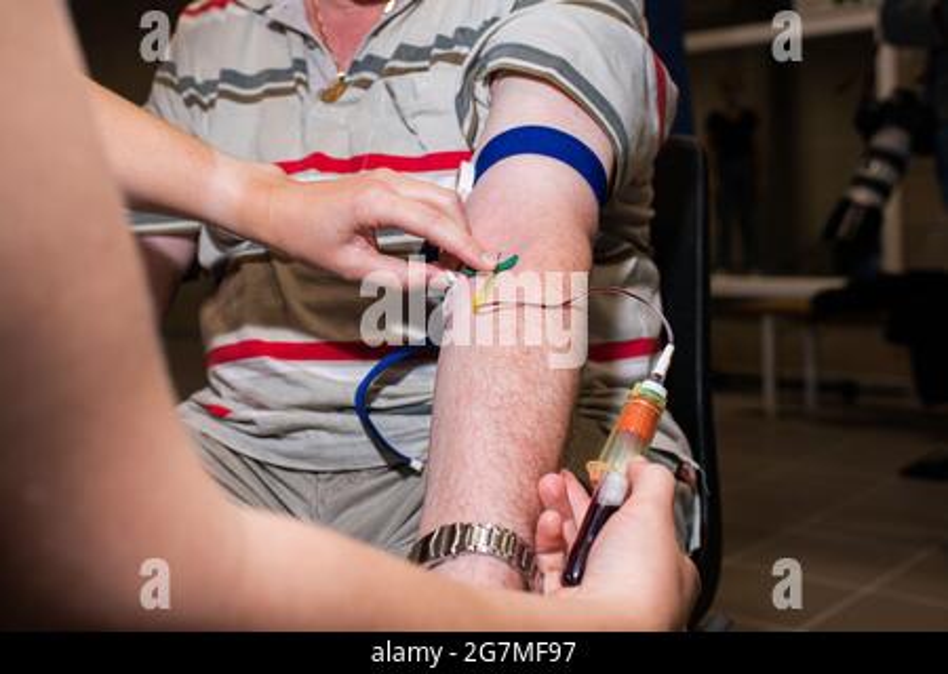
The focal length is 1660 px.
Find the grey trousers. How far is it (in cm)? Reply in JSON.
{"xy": [371, 491], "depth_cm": 117.0}
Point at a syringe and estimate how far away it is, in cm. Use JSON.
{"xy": [618, 462], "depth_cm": 92.5}
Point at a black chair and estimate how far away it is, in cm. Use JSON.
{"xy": [692, 327], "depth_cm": 134.6}
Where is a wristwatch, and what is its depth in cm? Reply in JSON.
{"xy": [475, 544], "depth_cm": 95.1}
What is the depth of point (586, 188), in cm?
106.2
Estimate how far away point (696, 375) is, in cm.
132.9
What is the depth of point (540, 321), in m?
1.04
